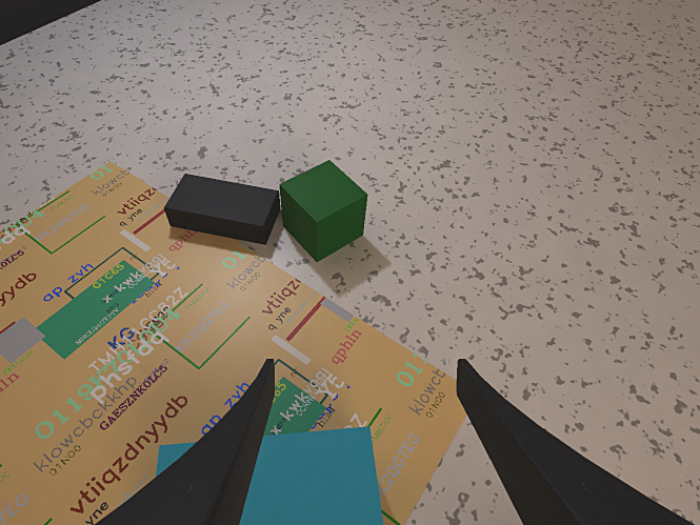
Give me the range from the camera to the cube at (x=323, y=209).
[a] 38 cm [b] 78 cm [c] 18 cm
=> a
Quick one: depth of the block at (x=307, y=488)?
[a] 48 cm [b] 26 cm
=> b
The spot at (x=420, y=195) vs the spot at (x=402, y=350): is the first one nearer the camera?
[a] No [b] Yes
=> a
What's the distance between the cube at (x=323, y=209) and the block at (x=307, y=488)?
[a] 33 cm [b] 53 cm [c] 20 cm
=> c
Looking at this photo, would you say the spot at (x=378, y=426) is nearer to the camera than the spot at (x=472, y=147)?
[a] No [b] Yes
=> b
Depth reading at the spot at (x=74, y=227)?
[a] 42 cm [b] 26 cm
=> a
How far is the spot at (x=472, y=147) located from the spot at (x=420, y=195)?
[a] 10 cm [b] 1 cm [c] 5 cm [d] 2 cm
=> a
